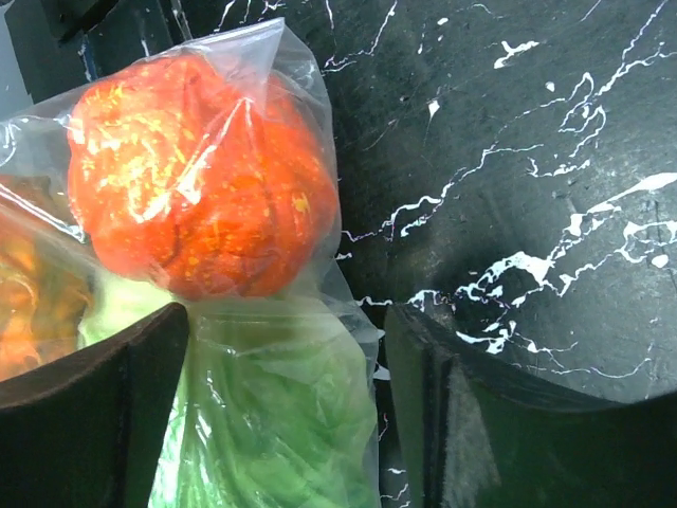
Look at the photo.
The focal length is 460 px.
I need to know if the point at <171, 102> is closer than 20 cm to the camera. Yes.
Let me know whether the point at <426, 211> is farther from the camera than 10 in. No.
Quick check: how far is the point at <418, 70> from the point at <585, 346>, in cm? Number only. 12.5
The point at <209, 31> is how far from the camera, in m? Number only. 0.233
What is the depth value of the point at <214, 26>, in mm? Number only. 232
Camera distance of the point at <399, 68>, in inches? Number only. 7.7
